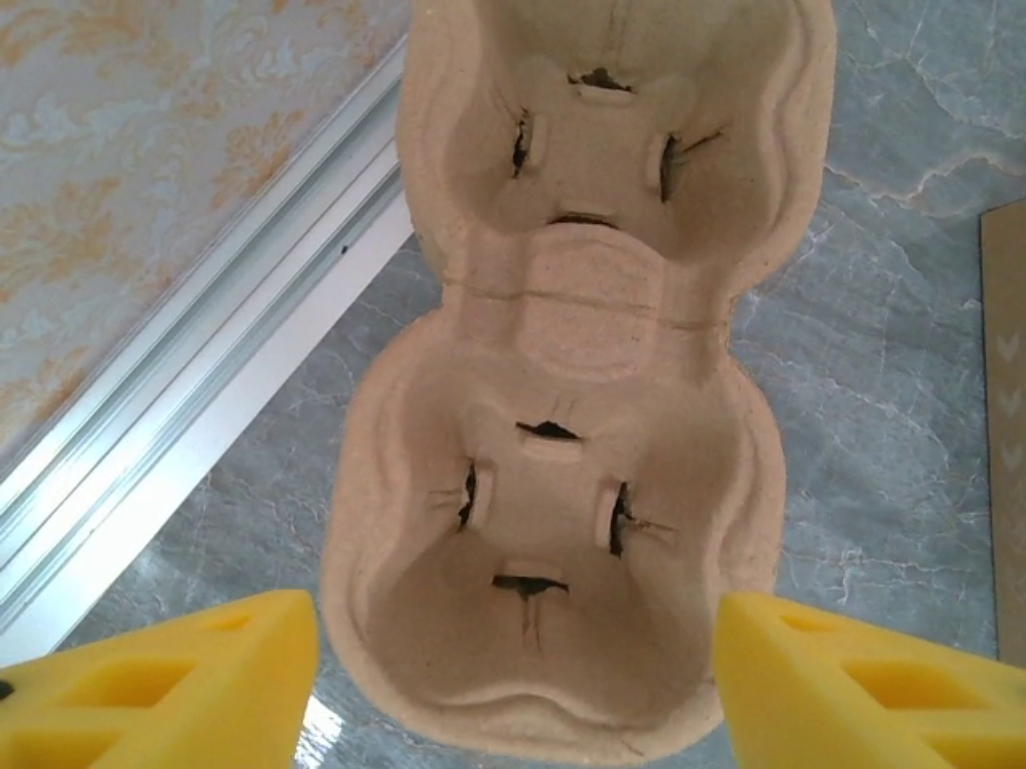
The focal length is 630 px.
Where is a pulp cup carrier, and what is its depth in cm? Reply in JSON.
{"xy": [577, 401], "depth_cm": 17.3}
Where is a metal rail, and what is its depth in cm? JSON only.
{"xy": [177, 449], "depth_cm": 25.8}
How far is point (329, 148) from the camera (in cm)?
28.7
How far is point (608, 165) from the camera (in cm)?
19.4
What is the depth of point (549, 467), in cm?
19.3
